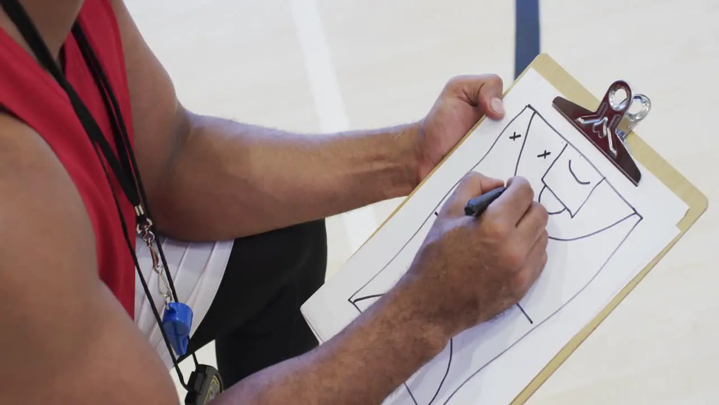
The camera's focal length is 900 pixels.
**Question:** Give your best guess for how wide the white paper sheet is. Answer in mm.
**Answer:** about 185 mm

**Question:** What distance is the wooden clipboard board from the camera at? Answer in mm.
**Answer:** about 775 mm

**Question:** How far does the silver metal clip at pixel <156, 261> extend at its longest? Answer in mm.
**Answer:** about 82 mm

